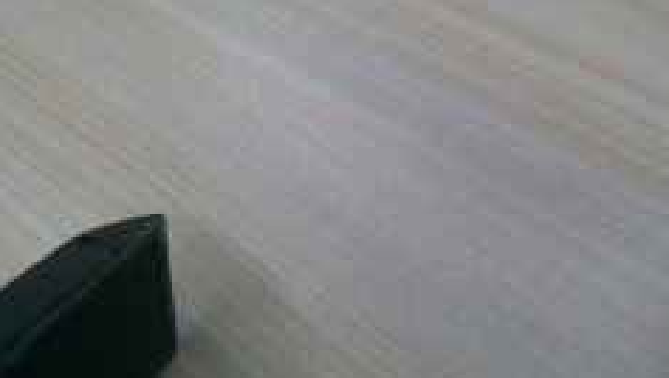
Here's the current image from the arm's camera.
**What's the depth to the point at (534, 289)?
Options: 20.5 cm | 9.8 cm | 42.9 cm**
9.8 cm

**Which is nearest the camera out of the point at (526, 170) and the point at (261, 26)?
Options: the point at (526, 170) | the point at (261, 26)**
the point at (526, 170)

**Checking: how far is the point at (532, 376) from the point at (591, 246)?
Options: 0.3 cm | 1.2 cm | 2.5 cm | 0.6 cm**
2.5 cm

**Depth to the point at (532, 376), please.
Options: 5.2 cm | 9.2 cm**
9.2 cm

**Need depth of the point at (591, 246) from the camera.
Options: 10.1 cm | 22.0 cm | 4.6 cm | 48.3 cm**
10.1 cm

